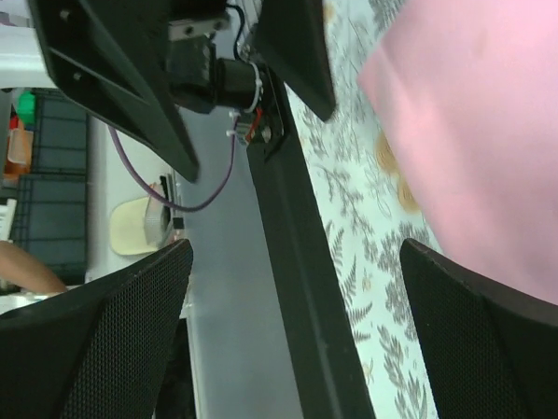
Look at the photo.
What is the separation between the fingertips and the pink cloth at (478, 82)? Answer in a sentence. The separation between the fingertips and the pink cloth at (478, 82) measures 155 millimeters.
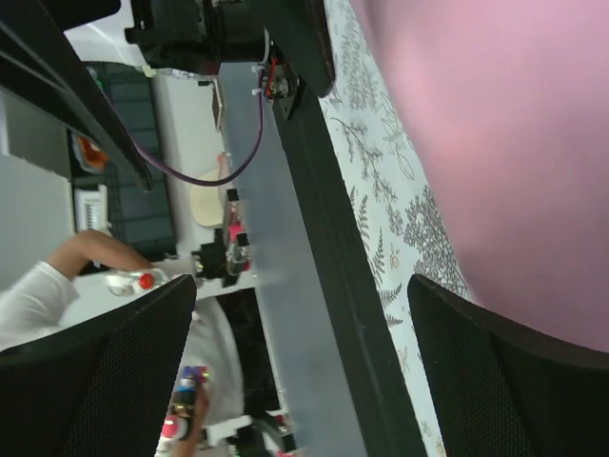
What is the separation between the fingertips and the pink cloth at (498, 85)? Answer in a sentence. The separation between the fingertips and the pink cloth at (498, 85) measures 119 millimeters.
